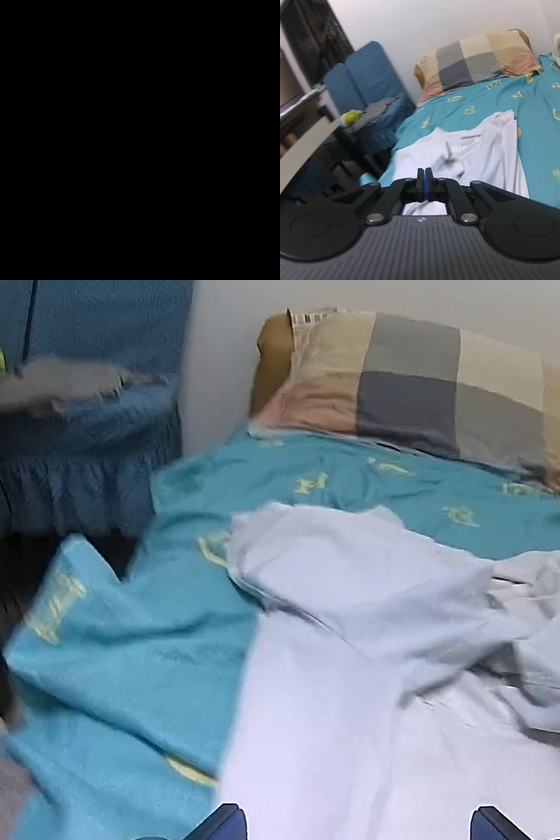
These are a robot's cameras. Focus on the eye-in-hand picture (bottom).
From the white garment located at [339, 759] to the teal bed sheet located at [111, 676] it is 154 millimeters.
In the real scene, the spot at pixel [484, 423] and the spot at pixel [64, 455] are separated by 715 millimeters, point to point.
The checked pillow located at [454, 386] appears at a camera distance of 971 millimeters.
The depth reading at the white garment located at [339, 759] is 242 millimeters.
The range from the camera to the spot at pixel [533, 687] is 320 millimeters.
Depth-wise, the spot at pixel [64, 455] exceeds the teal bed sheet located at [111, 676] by 588 millimeters.
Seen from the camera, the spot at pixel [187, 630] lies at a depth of 372 millimeters.
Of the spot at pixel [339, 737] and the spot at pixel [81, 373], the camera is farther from the spot at pixel [81, 373].
